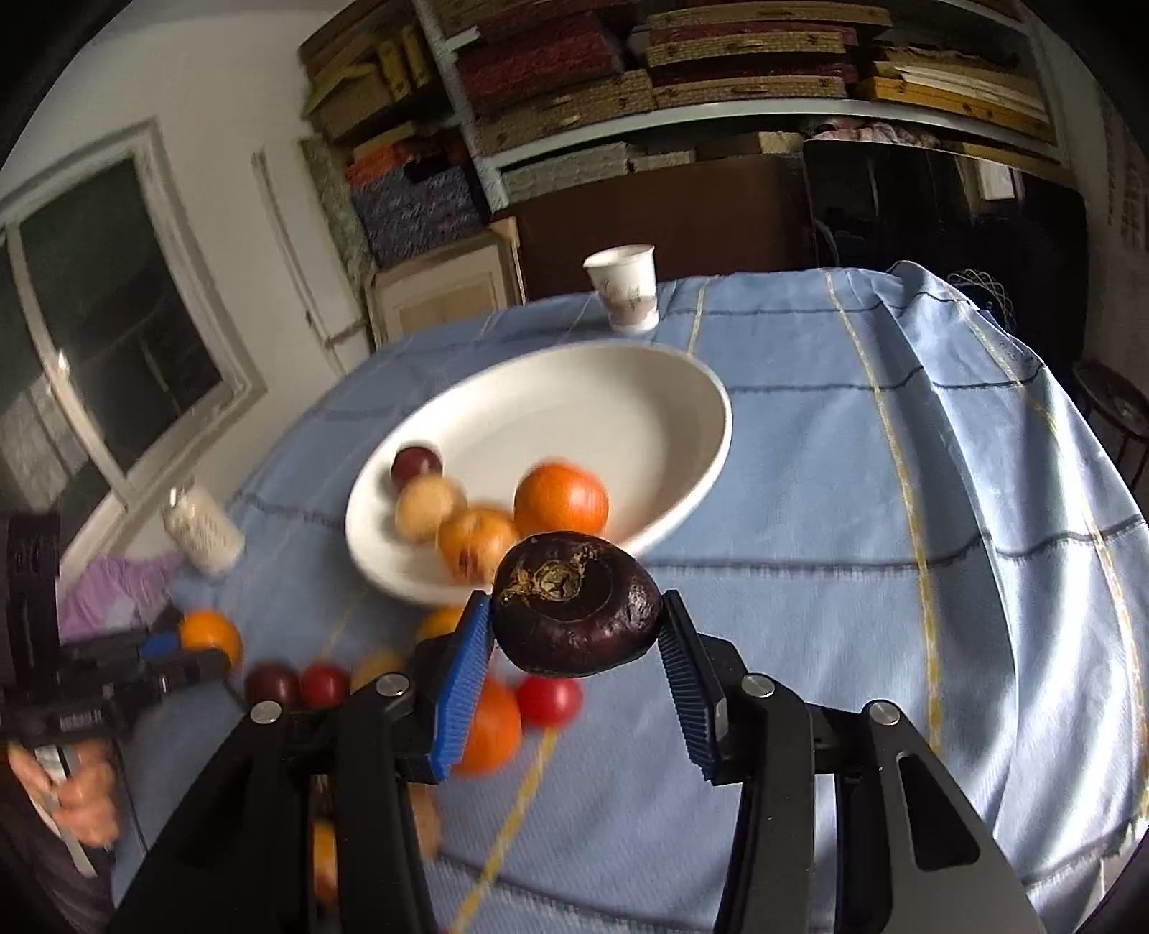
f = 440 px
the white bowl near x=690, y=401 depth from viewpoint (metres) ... 0.281
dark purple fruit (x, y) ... x=575, y=603
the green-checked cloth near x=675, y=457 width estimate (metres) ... not in frame
